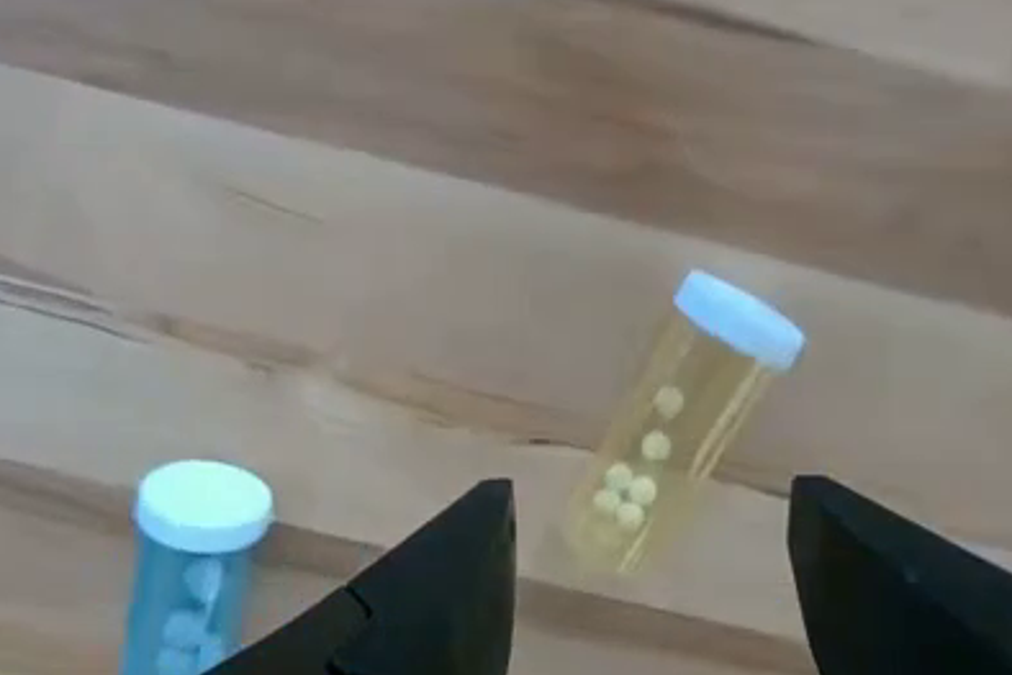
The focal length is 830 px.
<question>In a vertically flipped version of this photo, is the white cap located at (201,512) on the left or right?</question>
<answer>left</answer>
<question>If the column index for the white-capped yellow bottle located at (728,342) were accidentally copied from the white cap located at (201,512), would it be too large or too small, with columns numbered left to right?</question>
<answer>too small</answer>
